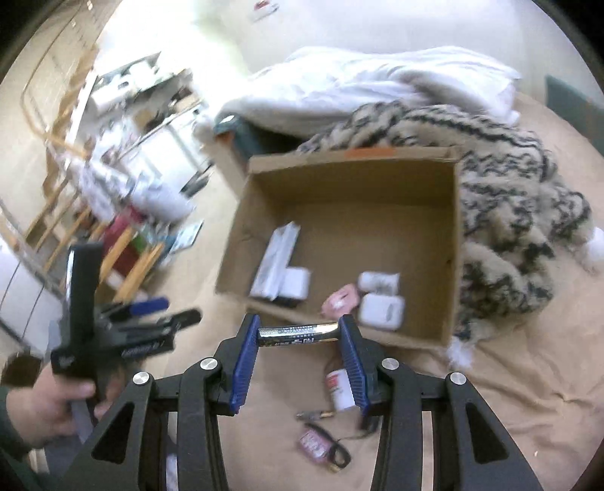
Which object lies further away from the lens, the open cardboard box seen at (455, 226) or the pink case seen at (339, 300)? pink case
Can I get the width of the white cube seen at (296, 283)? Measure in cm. 4
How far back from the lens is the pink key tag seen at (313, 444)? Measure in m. 0.20
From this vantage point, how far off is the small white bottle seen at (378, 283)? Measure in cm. 27
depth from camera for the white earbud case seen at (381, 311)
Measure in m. 0.26
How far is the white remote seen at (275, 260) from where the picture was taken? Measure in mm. 333
